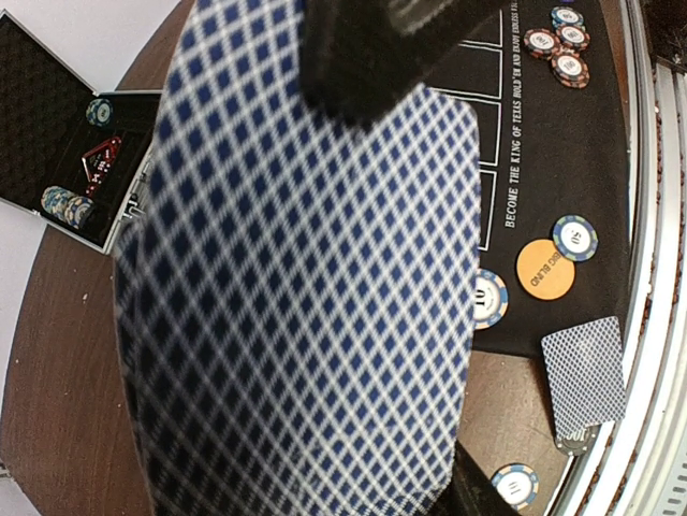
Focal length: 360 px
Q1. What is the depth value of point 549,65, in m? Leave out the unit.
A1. 0.296

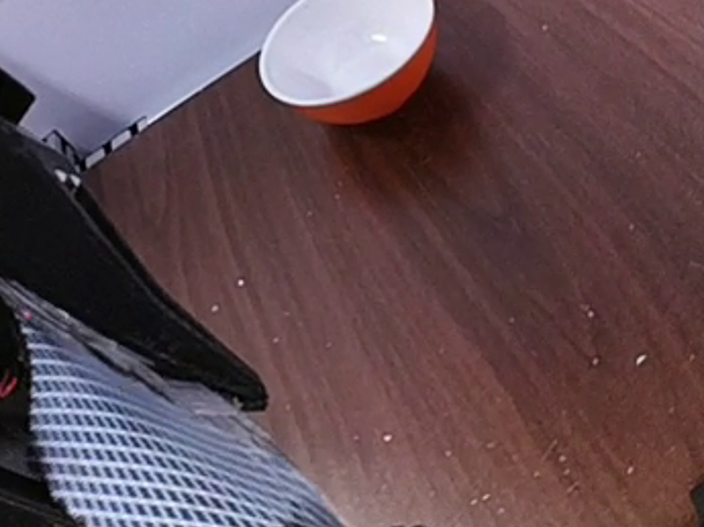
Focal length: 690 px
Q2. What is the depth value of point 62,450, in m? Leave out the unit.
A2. 0.120

